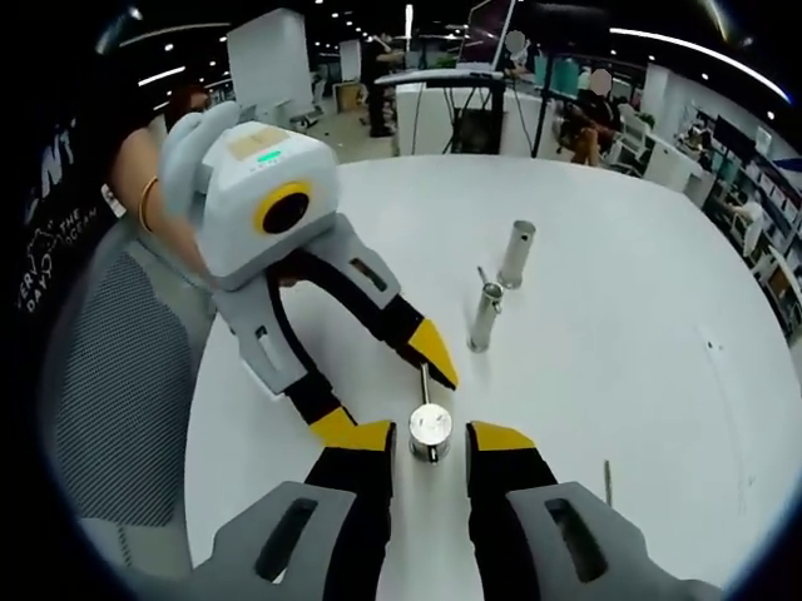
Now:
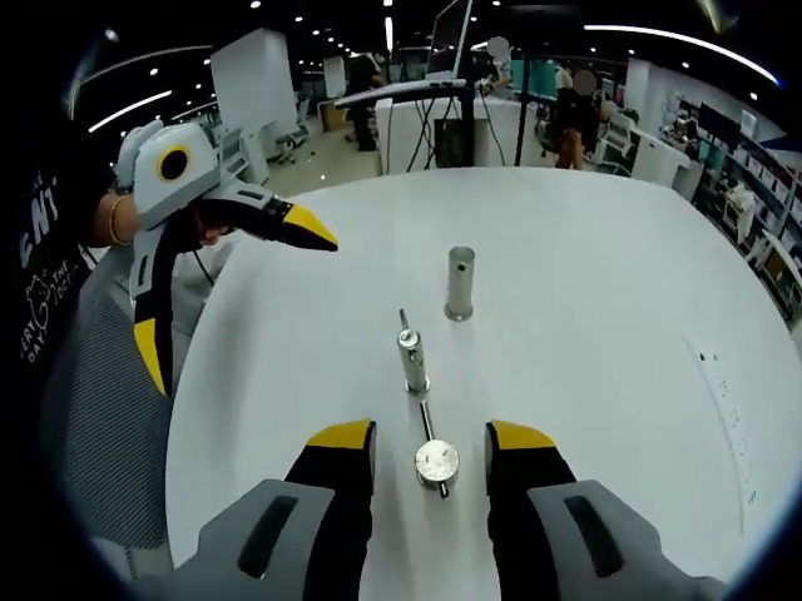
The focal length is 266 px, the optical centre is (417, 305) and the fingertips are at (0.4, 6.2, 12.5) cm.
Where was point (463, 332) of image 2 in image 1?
[509, 301]
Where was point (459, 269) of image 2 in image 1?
[521, 239]
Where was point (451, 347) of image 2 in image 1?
[498, 313]
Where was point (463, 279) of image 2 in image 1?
[523, 249]
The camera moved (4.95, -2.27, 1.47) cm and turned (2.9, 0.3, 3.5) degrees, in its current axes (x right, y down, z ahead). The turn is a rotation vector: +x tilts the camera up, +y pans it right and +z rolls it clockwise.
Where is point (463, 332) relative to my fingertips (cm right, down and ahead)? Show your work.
In image 1: (509, 301)
Lens distortion: too large to triangulate
Depth: about 22.3 cm
Right of the camera = (x - centre x) * depth / focal length = (463 - 417) * 22.3 / 266 = 3.9 cm
Down from the camera = (y - centre y) * depth / focal length = (332 - 305) * 22.3 / 266 = 2.3 cm
Offset = (right, down, depth) - fingertips = (3.9, 2.3, 22.3) - (0.4, 6.2, 12.5) = (3.5, -3.9, 9.8) cm
Between the fingers? no
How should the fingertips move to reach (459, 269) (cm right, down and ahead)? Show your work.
In image 1: (521, 239)
Lens distortion: too large to triangulate
Depth: about 19.1 cm
Right of the camera = (x - centre x) * depth / focal length = (459 - 417) * 19.1 / 266 = 3.0 cm
Down from the camera = (y - centre y) * depth / focal length = (269 - 305) * 19.1 / 266 = -2.6 cm
Offset = (right, down, depth) - fingertips = (3.0, -2.6, 19.1) - (0.4, 6.2, 12.5) = (2.6, -8.8, 6.6) cm
Between the fingers? no
